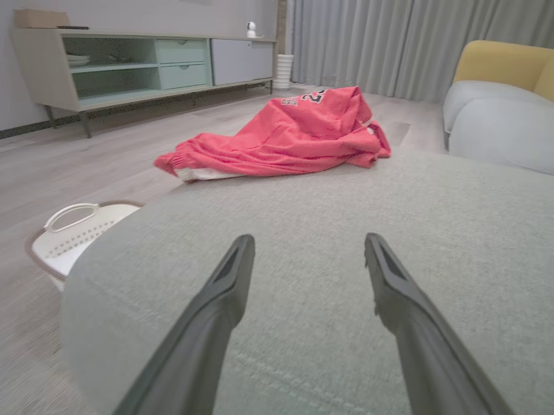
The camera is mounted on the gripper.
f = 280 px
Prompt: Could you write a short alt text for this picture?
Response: A gripper hovers over a rounded grey surface with a crumpled red garment lying on it in a living room.

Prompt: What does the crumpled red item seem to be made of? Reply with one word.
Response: Fabric

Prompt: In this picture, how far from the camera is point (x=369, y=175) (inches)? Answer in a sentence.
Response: The estimated depth of point (x=369, y=175) from the camera is 13.9 inches.

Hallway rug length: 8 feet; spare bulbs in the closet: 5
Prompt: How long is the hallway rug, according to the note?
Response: 8 feet

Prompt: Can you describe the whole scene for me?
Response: Two dark gripper fingers reach over a rounded, grey upholstered surface with a crumpled red garment near its far edge. A white basket sits on the pale wood-look floor to the left, and a low cabinet with green drawers stands behind it. Grey curtains hang in the background, with yellow and pale grey seating on the right.

